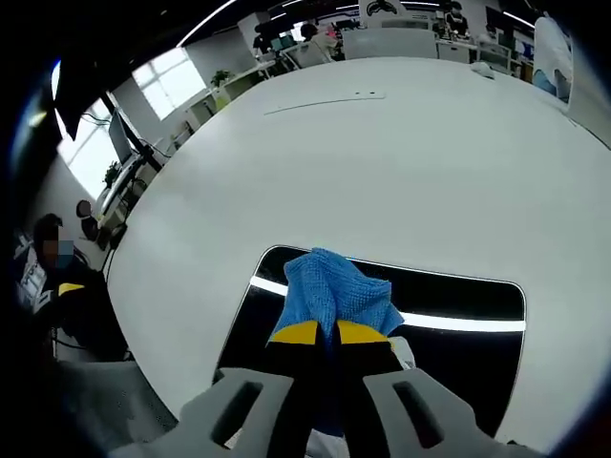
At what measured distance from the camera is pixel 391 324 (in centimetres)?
11.2

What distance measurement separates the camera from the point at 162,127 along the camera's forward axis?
3.021 metres

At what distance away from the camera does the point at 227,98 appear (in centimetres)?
266.9

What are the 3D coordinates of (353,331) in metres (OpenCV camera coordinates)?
(0.019, 0.050, 0.091)

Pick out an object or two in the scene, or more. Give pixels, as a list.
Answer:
- mirror [458,343]

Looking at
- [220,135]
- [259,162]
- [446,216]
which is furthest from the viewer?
[220,135]

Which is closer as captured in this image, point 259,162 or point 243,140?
point 259,162

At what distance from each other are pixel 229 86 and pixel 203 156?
3.456m

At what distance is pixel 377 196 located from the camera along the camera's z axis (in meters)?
0.184

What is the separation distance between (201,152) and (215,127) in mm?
187

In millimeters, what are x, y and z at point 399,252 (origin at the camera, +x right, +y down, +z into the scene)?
(65, 15, 148)

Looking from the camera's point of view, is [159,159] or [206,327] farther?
[159,159]

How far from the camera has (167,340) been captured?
0.163 m

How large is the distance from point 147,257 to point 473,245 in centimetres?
45.8

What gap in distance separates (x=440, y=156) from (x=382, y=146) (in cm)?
7.4

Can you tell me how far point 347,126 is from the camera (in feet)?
0.901

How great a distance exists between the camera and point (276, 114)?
40.4 centimetres

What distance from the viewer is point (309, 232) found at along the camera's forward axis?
18.5cm
